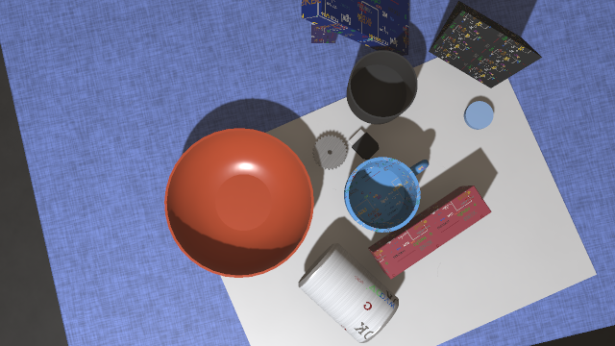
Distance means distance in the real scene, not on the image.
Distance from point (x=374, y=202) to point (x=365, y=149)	2.8 inches
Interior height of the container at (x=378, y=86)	2.8 inches
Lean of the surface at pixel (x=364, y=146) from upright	90 degrees
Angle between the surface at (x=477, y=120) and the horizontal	0 degrees
